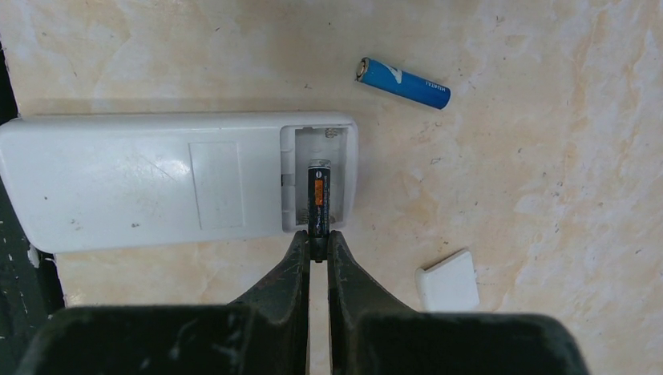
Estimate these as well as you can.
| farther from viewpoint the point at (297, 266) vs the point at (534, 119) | point at (534, 119) |
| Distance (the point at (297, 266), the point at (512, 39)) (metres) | 0.14 |
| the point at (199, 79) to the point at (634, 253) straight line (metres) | 0.31 |
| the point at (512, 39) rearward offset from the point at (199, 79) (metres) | 0.02 |
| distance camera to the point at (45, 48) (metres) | 0.12 |
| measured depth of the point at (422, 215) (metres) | 0.19 |
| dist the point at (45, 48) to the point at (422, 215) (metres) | 0.18 |
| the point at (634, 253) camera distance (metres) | 0.25 |
